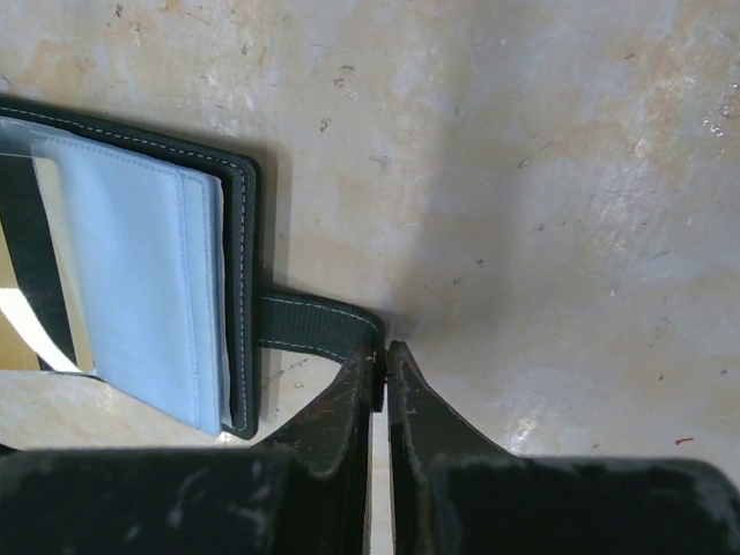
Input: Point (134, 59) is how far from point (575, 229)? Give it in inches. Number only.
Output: 4.9
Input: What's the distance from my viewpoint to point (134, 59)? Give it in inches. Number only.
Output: 5.4
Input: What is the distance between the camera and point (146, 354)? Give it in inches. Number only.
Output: 6.7
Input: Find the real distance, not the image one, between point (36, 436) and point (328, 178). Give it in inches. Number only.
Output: 7.8
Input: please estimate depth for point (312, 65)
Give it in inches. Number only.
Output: 4.9
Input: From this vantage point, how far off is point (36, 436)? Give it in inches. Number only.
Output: 9.2
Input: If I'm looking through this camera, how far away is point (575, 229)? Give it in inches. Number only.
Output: 4.9
